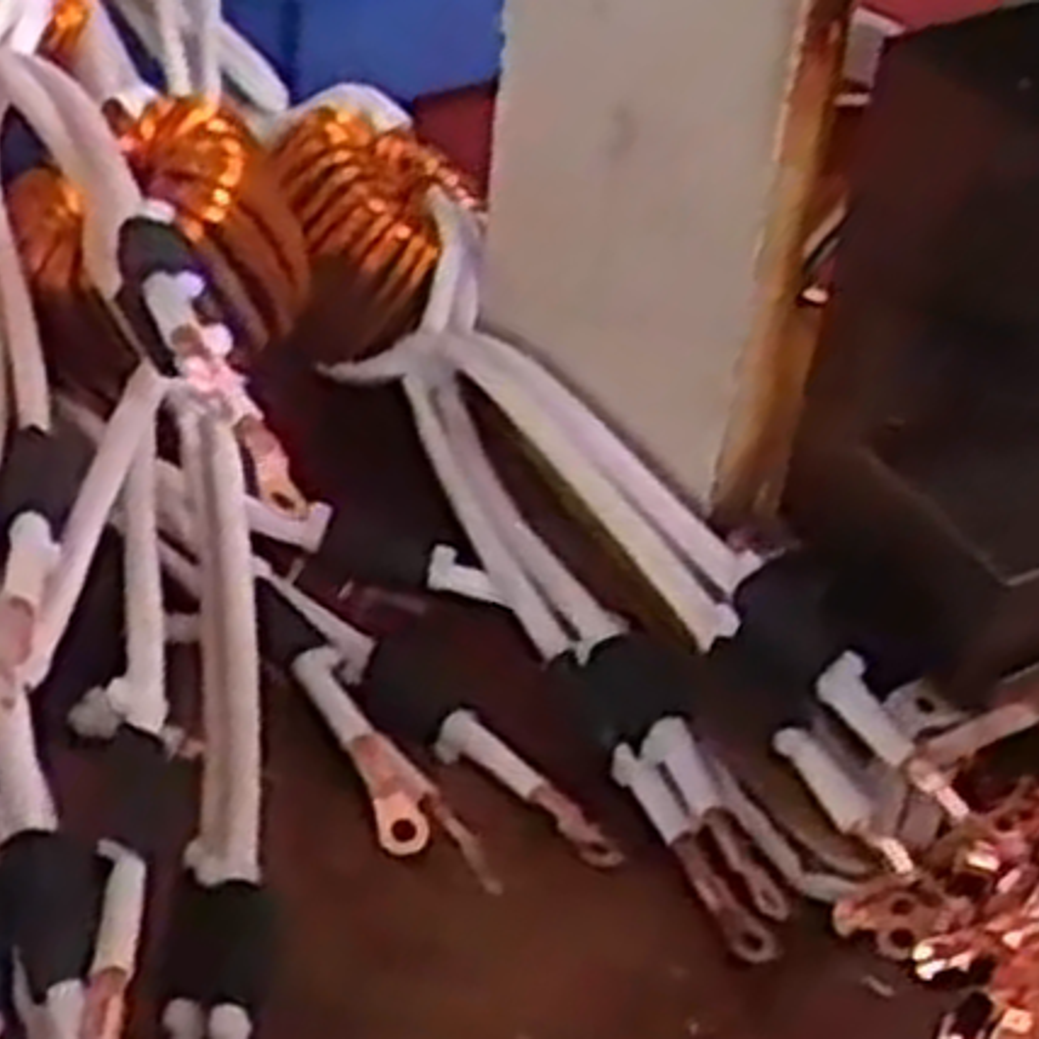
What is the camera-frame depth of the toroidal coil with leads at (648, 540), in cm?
54.3
